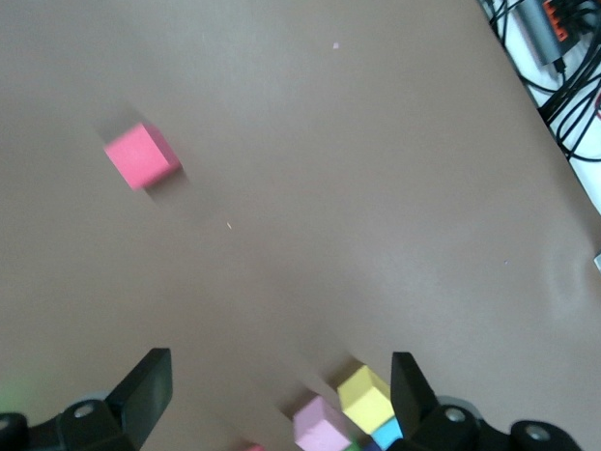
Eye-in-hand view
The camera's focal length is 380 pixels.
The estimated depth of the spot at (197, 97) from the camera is 52.0 cm.
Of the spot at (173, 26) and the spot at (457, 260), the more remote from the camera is the spot at (457, 260).
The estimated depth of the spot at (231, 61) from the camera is 51.3 cm.
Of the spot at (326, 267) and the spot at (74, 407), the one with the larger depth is the spot at (326, 267).
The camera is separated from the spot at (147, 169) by 47.7 cm.
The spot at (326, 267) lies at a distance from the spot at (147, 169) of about 28.8 cm.
